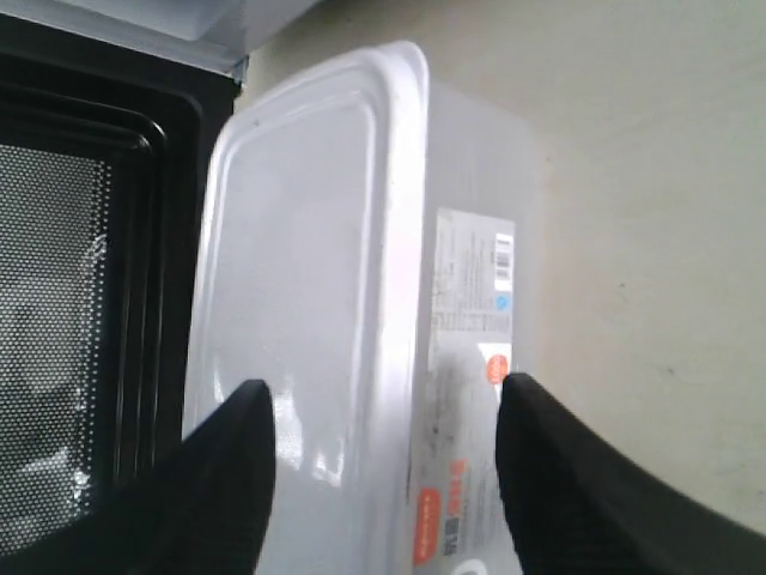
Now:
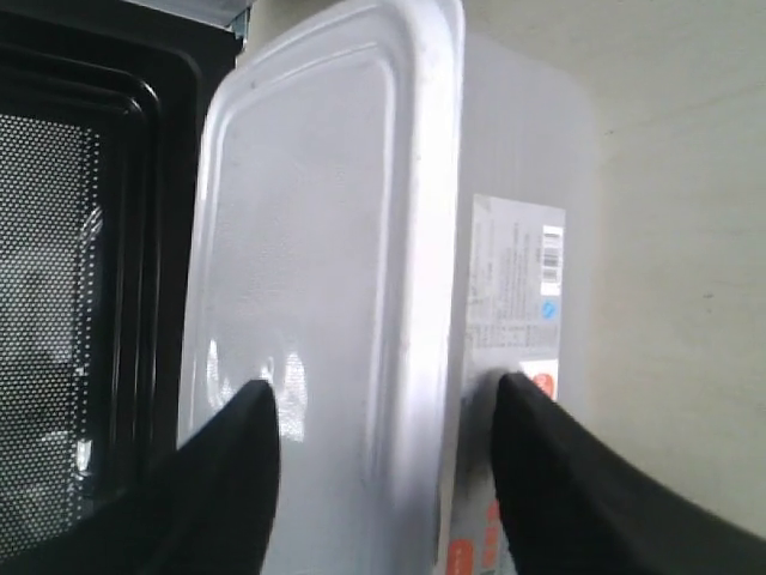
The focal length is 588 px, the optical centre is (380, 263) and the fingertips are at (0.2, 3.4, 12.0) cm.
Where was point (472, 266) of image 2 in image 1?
[436, 266]
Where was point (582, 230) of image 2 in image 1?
[530, 238]
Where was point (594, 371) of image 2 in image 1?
[541, 353]
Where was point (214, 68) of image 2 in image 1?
[215, 110]
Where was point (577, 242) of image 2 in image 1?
[526, 248]
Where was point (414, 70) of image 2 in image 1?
[390, 112]
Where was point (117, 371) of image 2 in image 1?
[122, 403]
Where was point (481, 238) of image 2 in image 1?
[444, 244]
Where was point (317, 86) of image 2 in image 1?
[310, 124]
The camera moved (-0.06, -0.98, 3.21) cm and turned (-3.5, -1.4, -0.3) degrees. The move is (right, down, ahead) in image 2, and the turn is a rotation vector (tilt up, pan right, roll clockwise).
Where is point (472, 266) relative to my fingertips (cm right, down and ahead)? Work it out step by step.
Same point in image 1: (436, 266)
Lens distortion: small
With the camera's turn undone = (436, 266) rotated by (3.5, 1.4, 0.3) degrees = (451, 230)
Shift in y = 230 − 266 = -36 px
Pixels from centre = 230 − 263 = -33 px
Depth = (focal length × move down − pixels from centre × move ahead) ÷ shift = (588 × (-0.98) − (-33) × 3.21) ÷ (-36) = (-576.24 − (-105.93)) ÷ (-36) = -470.31 ÷ (-36) = 13.1 cm
Right of the camera = (x − centre x) × depth ÷ focal length = (472 − 380) × 13.1 ÷ 588 = 2.0 cm
Down from the camera = (y − centre y) × depth ÷ focal length = (266 − 263) × 13.1 ÷ 588 = 0.1 cm
From the fingertips = (right, down, depth) − fingertips = (2.0, 0.1, 13.1) − (0.2, 3.4, 12.0) = (1.8, -3.3, 1.1) cm
If I closed now, would that point be between the fingertips? no
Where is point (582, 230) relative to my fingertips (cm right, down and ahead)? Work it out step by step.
Same point in image 1: (530, 238)
Lens distortion: small
With the camera's turn undone = (530, 238) rotated by (3.5, 1.4, 0.3) degrees = (546, 202)
Shift in x = 546 − 582 = -36 px
Pixels from centre = 546 − 380 = 166 px
Depth = (focal length × move right − pixels from centre × move ahead) ÷ shift = (588 × (-0.06) − 166 × 3.21) ÷ (-36) = (-35.28 − 532.86) ÷ (-36) = -568.14 ÷ (-36) = 15.8 cm
Right of the camera = (x − centre x) × depth ÷ focal length = (582 − 380) × 15.8 ÷ 588 = 5.4 cm
Down from the camera = (y − centre y) × depth ÷ focal length = (230 − 263) × 15.8 ÷ 588 = -0.9 cm
From the fingertips = (right, down, depth) − fingertips = (5.4, -0.9, 15.8) − (0.2, 3.4, 12.0) = (5.2, -4.3, 3.8) cm
If I closed now, would that point be between the fingertips? no
